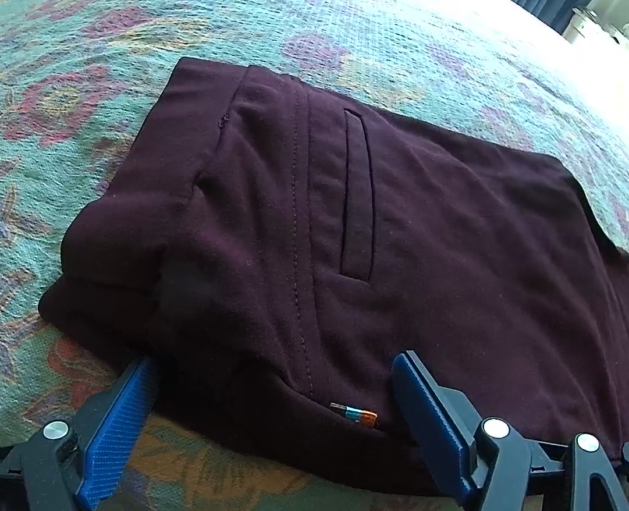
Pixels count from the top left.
Query: Where in the image can you see a floral bedspread?
Result: 10,106
Query: distance point 482,92 and point 187,140
Report lengths in cm. A rough figure will do.
Result: 30 cm
